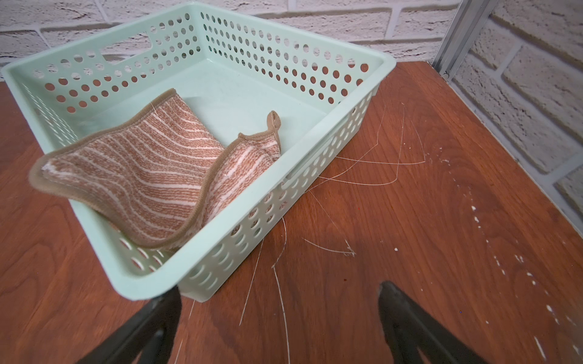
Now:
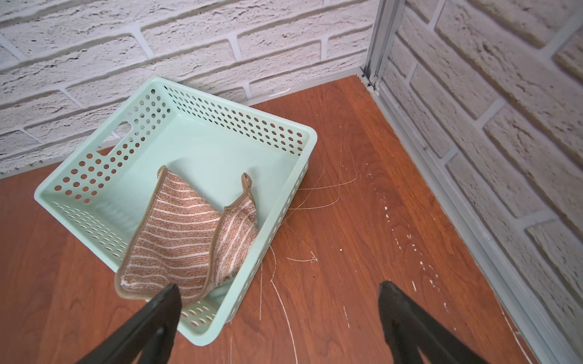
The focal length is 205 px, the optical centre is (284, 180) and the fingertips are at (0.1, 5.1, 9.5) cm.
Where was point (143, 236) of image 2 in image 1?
[116, 137]
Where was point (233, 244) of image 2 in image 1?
[241, 182]
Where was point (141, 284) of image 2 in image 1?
[78, 179]
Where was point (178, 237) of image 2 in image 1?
[165, 164]
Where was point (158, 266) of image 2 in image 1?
[122, 176]
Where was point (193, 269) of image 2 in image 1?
[173, 206]
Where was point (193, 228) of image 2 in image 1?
[188, 161]
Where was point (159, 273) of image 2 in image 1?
[120, 183]
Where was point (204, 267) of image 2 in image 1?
[190, 206]
